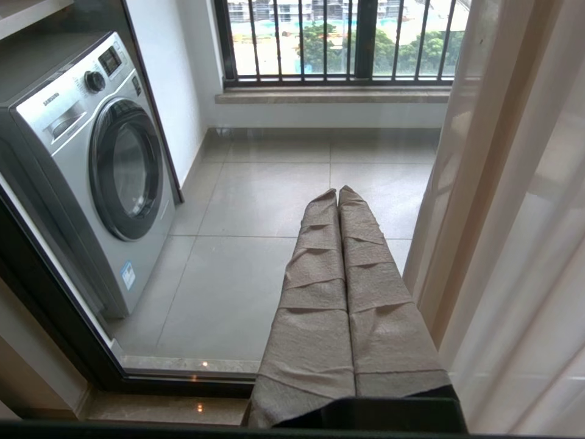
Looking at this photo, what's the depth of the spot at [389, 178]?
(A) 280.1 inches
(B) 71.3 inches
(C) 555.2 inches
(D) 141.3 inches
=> (B)
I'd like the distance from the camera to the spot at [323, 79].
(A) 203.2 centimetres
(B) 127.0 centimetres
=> (A)
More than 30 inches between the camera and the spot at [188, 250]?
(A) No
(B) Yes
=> (B)
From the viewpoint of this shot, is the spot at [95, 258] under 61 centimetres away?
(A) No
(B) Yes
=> (A)
